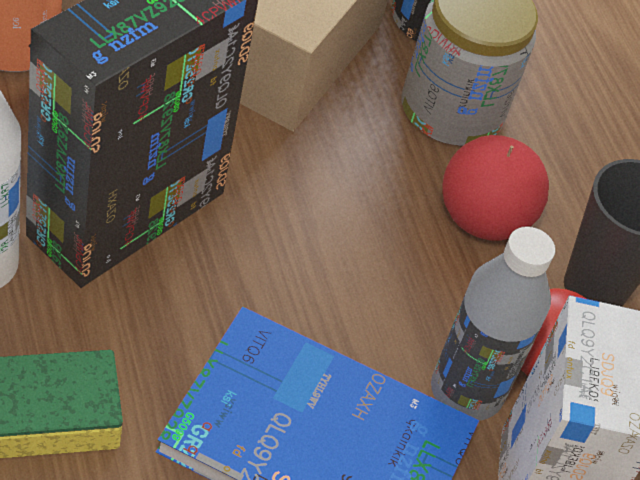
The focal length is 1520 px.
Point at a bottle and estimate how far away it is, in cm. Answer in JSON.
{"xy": [495, 326], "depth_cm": 99.5}
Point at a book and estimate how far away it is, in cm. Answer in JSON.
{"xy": [307, 415], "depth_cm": 104.3}
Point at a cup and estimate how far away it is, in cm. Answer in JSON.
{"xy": [607, 241], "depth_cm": 109.0}
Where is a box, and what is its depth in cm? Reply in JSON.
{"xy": [129, 123], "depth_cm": 99.3}
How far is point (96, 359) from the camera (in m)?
1.02
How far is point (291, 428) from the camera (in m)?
1.03
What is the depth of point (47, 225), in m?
1.08
